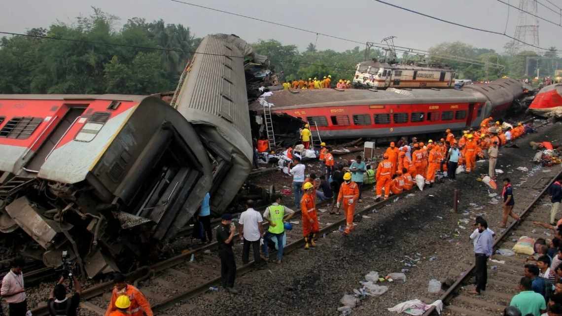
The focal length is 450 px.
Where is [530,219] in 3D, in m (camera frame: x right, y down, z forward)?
(6.56, 1.62, 11.81)

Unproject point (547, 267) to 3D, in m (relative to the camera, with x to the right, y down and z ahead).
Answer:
(3.89, 1.60, 6.54)

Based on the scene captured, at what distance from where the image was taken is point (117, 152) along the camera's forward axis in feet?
22.1

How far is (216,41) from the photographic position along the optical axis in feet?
74.1

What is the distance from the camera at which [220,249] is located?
716 cm

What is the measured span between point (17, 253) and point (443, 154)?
43.4 feet

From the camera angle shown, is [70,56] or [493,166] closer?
[493,166]

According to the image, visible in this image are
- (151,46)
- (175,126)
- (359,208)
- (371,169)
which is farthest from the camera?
(151,46)

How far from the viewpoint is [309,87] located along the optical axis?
30.7 meters

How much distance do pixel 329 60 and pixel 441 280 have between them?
221ft

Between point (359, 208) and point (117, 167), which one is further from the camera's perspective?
point (359, 208)

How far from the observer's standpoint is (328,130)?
20047 millimetres

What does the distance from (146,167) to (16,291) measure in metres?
2.48

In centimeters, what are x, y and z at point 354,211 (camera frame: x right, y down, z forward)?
(184, 135, 1128)

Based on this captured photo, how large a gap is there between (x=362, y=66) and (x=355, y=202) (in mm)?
20247

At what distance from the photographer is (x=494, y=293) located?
764cm

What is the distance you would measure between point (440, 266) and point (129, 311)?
599 centimetres

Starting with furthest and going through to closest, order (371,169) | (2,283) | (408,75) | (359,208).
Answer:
(408,75) > (371,169) > (359,208) > (2,283)

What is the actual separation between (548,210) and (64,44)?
1444 inches

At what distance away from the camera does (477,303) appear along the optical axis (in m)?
7.23

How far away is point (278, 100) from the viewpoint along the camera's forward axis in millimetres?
21391

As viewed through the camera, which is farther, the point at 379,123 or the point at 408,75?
the point at 408,75

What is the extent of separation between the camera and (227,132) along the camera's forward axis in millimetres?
9148
